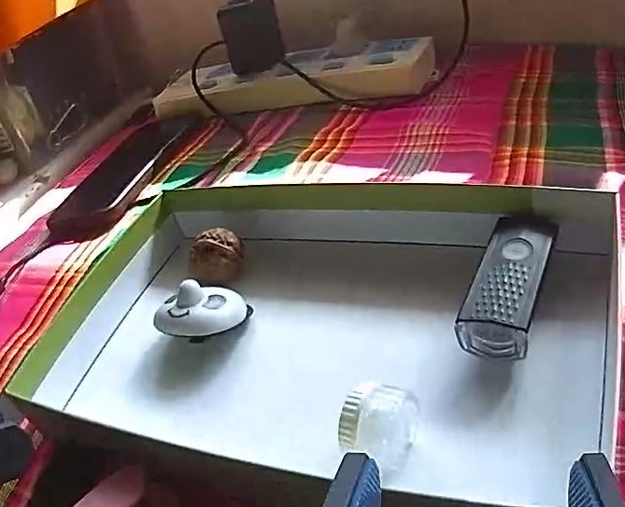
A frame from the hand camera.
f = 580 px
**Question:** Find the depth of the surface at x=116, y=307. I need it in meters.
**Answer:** 0.294 m.

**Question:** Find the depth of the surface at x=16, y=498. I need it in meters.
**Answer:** 0.227 m.

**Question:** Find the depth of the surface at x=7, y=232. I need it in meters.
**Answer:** 0.466 m.

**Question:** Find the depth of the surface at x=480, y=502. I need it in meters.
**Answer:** 0.132 m.

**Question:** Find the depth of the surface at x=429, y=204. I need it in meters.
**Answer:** 0.260 m.

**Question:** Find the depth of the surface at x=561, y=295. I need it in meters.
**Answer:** 0.222 m.

